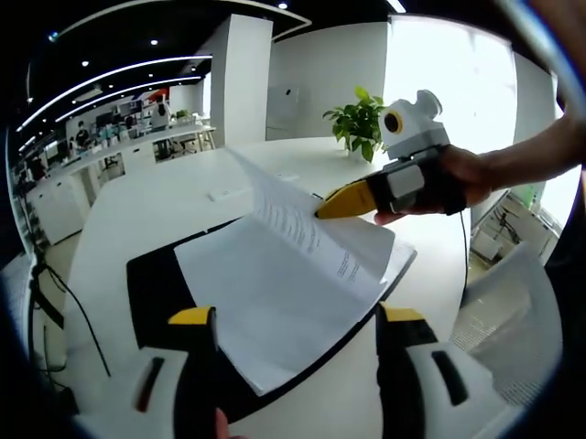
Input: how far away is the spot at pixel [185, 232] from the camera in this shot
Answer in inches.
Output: In camera coordinates, the spot at pixel [185, 232] has a depth of 14.1 inches.
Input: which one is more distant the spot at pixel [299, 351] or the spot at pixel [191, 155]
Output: Measured from the camera, the farther of the spot at pixel [299, 351] and the spot at pixel [191, 155] is the spot at pixel [191, 155].
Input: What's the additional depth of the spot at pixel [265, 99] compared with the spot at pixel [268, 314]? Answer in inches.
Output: The spot at pixel [265, 99] is farther from the camera than the spot at pixel [268, 314] by 94.3 inches.
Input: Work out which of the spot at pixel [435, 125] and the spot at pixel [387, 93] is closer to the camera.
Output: Comparing how far the spot at pixel [435, 125] and the spot at pixel [387, 93] are from the camera, the nearer is the spot at pixel [435, 125].
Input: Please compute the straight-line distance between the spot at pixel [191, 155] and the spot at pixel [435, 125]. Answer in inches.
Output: The straight-line distance between the spot at pixel [191, 155] and the spot at pixel [435, 125] is 40.0 inches.
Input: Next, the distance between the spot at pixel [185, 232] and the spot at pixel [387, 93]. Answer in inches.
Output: Measured point to point, the spot at pixel [185, 232] and the spot at pixel [387, 93] are 106.6 inches apart.
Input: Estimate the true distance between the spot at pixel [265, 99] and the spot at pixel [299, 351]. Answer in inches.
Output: The estimated distance from the spot at pixel [299, 351] to the spot at pixel [265, 99] is 127.6 inches.
